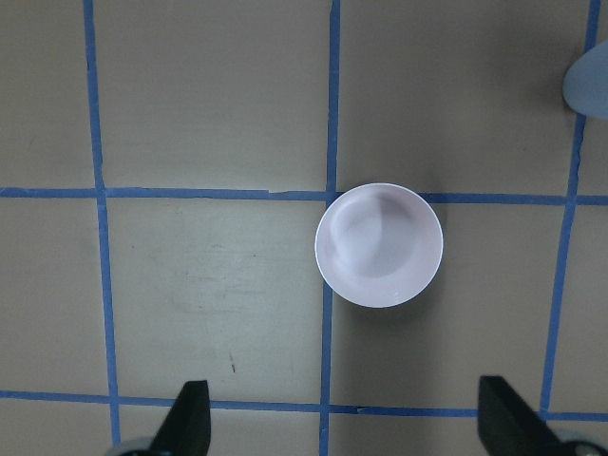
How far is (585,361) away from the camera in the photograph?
46.9cm

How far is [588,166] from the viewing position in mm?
433

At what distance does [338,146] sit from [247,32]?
14.0cm

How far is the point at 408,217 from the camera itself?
1.448ft

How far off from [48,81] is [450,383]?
0.526 meters

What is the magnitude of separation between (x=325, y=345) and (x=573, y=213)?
11.36 inches

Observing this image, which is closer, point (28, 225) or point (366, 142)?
point (366, 142)

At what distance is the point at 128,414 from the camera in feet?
1.654

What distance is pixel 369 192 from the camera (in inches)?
16.97

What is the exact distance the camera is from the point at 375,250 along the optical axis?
0.454m

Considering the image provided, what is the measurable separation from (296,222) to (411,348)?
18.4 centimetres

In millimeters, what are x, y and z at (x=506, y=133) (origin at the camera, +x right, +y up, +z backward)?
(195, 92, -430)

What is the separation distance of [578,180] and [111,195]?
0.474 metres

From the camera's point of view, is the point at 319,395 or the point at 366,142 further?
the point at 319,395

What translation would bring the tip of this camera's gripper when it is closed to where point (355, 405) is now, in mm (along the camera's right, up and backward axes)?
(41, -140, -329)

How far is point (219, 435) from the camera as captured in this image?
19.83 inches

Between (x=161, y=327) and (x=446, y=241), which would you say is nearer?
(x=446, y=241)

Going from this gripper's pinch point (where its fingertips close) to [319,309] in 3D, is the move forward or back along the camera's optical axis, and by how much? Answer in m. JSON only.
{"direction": "forward", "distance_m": 0.311}

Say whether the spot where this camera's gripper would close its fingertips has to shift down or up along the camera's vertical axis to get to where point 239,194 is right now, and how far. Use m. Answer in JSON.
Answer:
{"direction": "up", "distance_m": 0.092}

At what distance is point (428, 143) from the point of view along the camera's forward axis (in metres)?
0.436

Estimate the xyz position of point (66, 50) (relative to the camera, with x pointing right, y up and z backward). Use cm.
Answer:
(-24.1, 17.5, -43.5)

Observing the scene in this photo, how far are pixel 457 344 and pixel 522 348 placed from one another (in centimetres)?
6.9

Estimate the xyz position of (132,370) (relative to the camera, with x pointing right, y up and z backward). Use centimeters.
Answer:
(-19.8, -16.2, -49.4)

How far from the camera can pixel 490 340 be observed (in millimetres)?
469

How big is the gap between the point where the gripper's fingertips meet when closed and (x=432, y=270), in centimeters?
27.6
